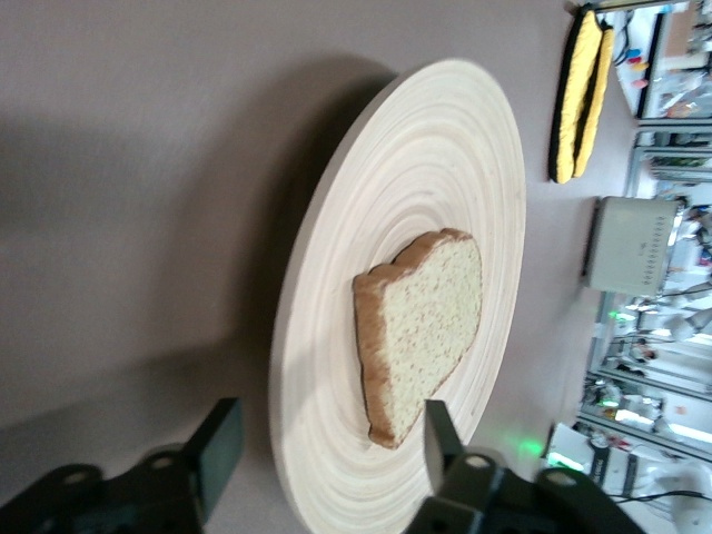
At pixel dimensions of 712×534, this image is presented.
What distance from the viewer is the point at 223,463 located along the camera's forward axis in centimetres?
13.7

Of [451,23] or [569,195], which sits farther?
[569,195]

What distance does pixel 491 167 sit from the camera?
346mm

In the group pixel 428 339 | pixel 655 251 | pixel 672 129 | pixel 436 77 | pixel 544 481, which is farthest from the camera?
pixel 672 129

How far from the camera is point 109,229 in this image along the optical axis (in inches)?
5.77

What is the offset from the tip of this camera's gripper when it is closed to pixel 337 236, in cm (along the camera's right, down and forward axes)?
(0.0, -7.9, 3.5)

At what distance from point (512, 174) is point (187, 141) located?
0.29 meters

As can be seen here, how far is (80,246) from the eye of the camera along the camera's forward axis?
140mm

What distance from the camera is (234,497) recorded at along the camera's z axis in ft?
0.73

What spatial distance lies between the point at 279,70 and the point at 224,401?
0.14 m

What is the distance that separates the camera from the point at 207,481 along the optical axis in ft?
0.41

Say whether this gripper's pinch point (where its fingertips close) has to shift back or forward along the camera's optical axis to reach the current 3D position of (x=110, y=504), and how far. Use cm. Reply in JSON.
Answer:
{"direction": "back", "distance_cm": 6.0}

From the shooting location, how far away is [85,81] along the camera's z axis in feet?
0.43

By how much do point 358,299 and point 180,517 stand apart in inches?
6.45

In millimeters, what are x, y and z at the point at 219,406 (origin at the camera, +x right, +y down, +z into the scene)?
(-48, 47, 148)

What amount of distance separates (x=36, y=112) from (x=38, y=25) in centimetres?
2.4

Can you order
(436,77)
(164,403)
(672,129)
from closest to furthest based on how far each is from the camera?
(164,403), (436,77), (672,129)

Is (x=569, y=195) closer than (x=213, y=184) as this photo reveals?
No

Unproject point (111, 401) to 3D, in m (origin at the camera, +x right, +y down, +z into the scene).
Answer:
(-0.091, 0.048, 0.158)

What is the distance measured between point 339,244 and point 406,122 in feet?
0.25

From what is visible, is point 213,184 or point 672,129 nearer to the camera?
point 213,184

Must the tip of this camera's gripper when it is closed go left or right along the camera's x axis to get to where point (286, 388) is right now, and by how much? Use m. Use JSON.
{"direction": "left", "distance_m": 0.019}

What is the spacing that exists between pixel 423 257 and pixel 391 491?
0.17 metres

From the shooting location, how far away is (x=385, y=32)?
0.26 m

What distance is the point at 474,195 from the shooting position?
1.126 feet

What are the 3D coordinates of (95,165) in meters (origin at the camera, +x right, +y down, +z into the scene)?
(-0.086, -0.035, 0.139)

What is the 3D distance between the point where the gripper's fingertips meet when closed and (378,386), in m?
0.10
